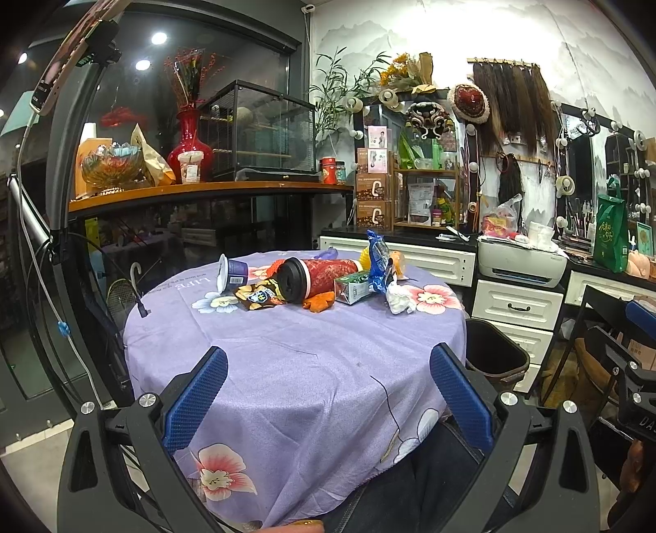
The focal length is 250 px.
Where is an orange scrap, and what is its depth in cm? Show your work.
Pixel: (321, 304)
Edge pixels: (305, 309), (335, 296)
Apparent span = √((335 − 305)² + (309 − 296)²) = 33 px
True span ≈ 6.0 cm
Depth = focal length × true span / apparent span = 250 × 6.0 / 33 = 45.5 cm
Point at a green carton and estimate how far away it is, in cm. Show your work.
Pixel: (353, 289)
Edge pixels: (349, 275), (357, 302)
Apparent span = √((357 − 349)² + (302 − 275)²) = 28 px
True span ≈ 5.4 cm
Depth = focal length × true span / apparent span = 250 × 5.4 / 28 = 48.2 cm
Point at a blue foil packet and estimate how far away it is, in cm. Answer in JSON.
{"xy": [379, 263], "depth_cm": 46.3}
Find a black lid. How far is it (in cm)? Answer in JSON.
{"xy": [292, 280], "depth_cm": 45.8}
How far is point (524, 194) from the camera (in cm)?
101.2
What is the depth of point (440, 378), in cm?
9.6
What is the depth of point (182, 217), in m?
2.208
